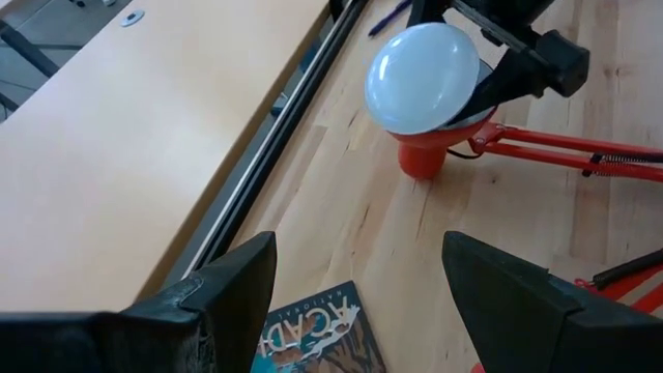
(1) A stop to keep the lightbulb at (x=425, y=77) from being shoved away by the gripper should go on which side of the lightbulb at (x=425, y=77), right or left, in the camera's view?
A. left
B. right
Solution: B
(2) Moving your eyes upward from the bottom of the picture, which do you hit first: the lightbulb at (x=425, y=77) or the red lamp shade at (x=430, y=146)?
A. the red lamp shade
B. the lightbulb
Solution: A
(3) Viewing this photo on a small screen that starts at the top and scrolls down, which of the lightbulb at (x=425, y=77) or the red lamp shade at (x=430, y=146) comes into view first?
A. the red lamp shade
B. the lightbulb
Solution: B
